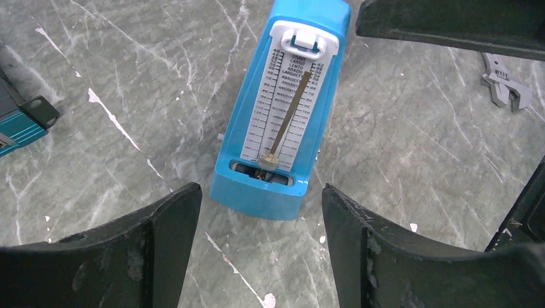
Input: What distance along the pointing axis separates the jaws from the metal wrench @ (503,84)? Use mm.
Output: 260 mm.
Input: How far must I translate sideways so my jaws align with the metal wrench @ (503,84)? Use mm.
Output: Right 346 mm.
